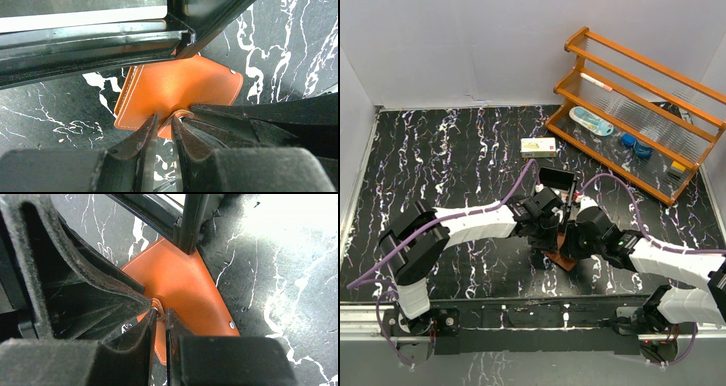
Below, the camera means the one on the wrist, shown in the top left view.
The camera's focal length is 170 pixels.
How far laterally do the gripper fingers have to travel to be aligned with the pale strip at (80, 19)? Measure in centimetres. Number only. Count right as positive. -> -3.9
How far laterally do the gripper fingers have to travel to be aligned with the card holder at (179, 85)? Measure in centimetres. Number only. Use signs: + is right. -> 1.3
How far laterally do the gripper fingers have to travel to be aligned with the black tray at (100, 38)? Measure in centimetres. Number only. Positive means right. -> -2.7
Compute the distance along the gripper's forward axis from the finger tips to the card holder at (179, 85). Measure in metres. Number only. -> 0.015
